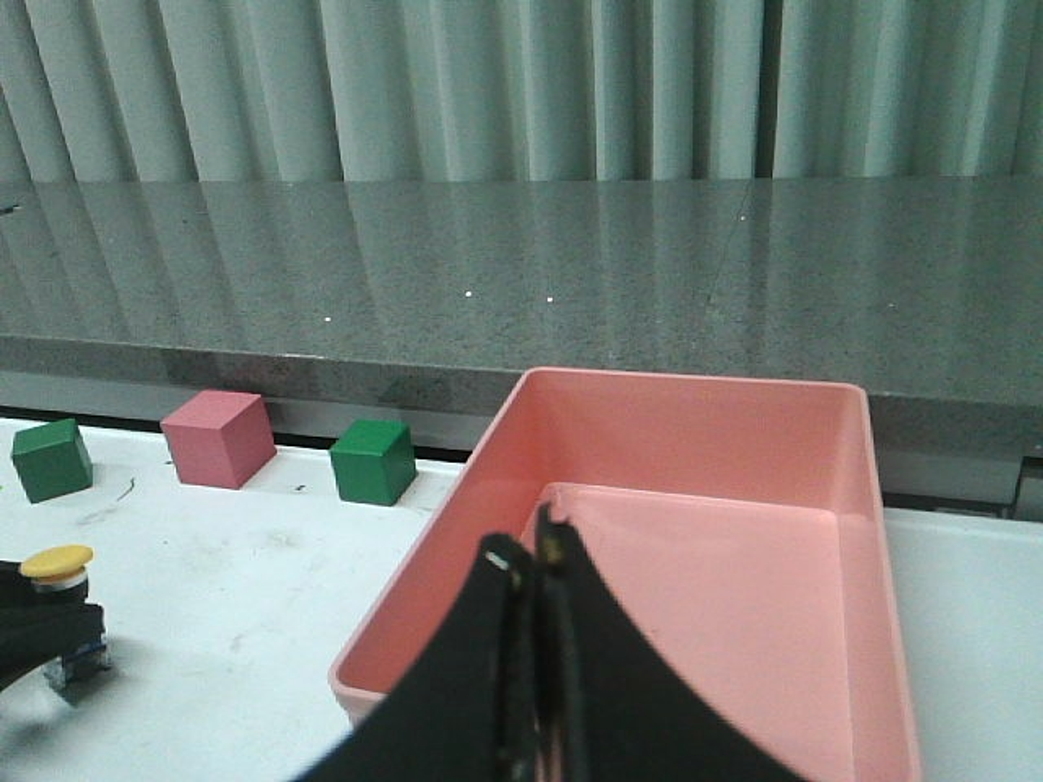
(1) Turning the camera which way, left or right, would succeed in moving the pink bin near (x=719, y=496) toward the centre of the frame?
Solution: right
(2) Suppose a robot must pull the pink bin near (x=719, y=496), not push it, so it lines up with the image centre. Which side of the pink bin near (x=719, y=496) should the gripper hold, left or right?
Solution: left
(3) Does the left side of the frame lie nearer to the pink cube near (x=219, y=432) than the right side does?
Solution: yes
